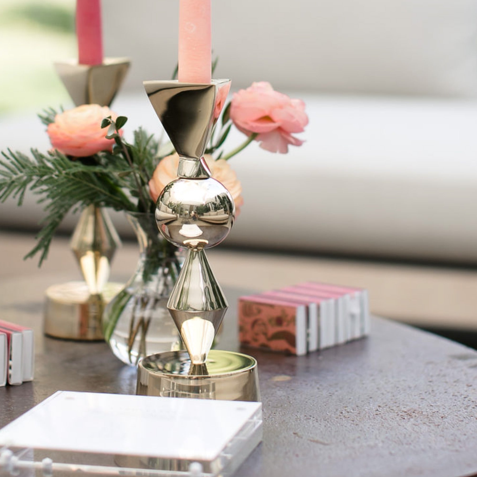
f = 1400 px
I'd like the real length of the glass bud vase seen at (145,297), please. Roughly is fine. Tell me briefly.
Approximately 0.13 meters.
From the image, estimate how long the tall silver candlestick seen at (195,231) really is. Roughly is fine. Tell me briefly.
0.25 meters.
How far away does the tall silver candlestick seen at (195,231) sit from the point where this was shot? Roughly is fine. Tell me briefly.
The tall silver candlestick seen at (195,231) sits about 1.08 meters away.
